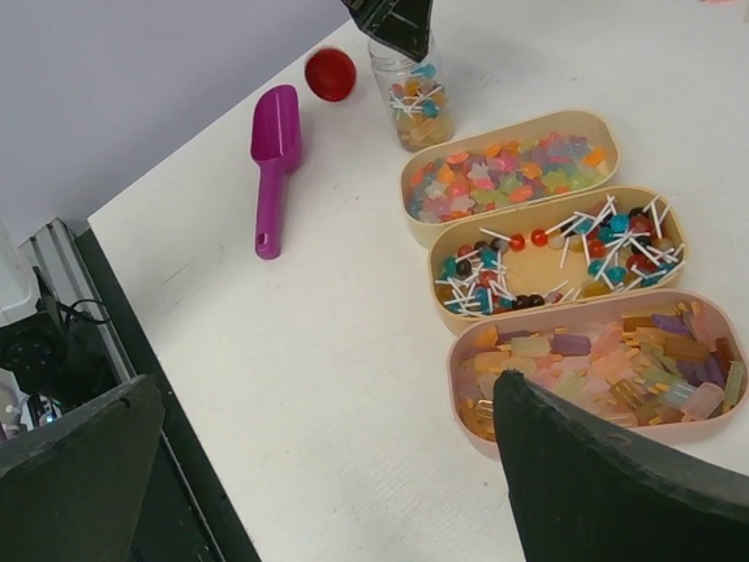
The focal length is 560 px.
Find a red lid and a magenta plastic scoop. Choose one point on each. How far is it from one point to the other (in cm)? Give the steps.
Red lid: at (331, 71), depth ≈ 70.4 cm
Magenta plastic scoop: at (278, 137), depth ≈ 65.5 cm
Difference in the image plane ≈ 11.8 cm
Depth difference = 70.4 − 65.5 = 4.9 cm
Straight-line distance = √(difference in the image plane² + depth difference²) = √(11.8² + 4.9²) = 12.8 cm
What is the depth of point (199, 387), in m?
0.55
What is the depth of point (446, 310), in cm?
45.4
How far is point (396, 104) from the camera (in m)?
0.57
